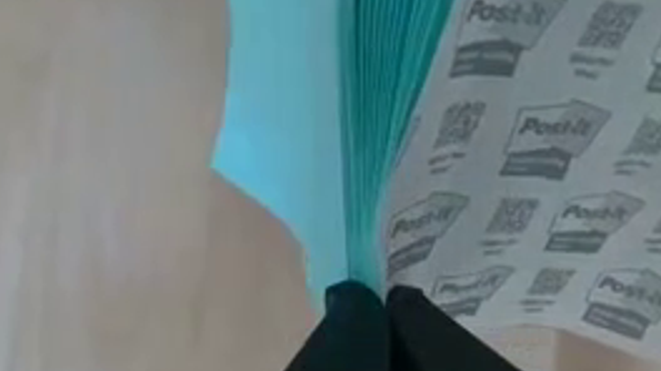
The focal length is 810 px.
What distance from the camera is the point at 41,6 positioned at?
0.205 m

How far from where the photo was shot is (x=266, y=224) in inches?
8.20

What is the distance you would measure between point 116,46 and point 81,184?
0.119 ft

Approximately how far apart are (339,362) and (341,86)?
37 millimetres

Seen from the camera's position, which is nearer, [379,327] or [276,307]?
[379,327]

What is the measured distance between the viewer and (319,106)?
0.352ft

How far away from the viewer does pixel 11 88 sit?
0.666 ft

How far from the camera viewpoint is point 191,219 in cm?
20.6

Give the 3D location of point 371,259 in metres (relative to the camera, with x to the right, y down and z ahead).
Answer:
(0.005, 0.010, 0.106)

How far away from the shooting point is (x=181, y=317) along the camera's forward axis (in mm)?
205

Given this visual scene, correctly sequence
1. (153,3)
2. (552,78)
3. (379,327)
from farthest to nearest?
(153,3)
(552,78)
(379,327)

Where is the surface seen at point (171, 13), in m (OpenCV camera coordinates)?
(-0.041, -0.044, 0.208)

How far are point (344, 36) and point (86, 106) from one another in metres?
0.122

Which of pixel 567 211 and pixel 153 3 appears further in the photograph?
pixel 153 3

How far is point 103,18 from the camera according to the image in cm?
20.6

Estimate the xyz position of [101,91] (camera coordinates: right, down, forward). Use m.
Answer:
(-0.058, -0.024, 0.205)

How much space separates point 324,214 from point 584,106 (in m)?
0.041

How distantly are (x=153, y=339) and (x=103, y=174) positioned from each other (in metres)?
0.044

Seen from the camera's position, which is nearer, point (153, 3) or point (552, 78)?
point (552, 78)

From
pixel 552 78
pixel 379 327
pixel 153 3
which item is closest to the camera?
pixel 379 327

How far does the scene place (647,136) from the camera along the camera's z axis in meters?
0.121

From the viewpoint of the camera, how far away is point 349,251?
106 mm
